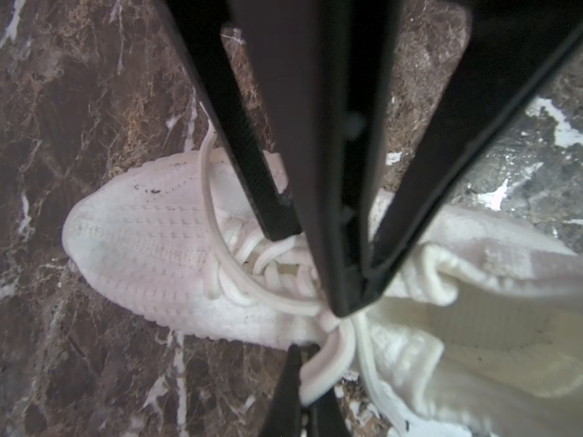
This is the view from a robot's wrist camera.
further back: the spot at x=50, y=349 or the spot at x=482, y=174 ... the spot at x=50, y=349
